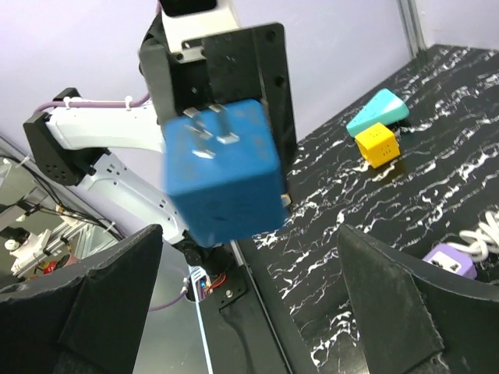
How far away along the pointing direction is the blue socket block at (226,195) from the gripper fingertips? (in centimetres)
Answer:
1.6 centimetres.
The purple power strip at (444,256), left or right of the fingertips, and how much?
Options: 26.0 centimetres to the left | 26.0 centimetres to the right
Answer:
26.0 centimetres to the right
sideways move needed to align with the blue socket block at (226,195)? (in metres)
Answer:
0.011 metres to the left.
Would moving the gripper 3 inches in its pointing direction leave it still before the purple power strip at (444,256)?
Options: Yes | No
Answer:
Yes
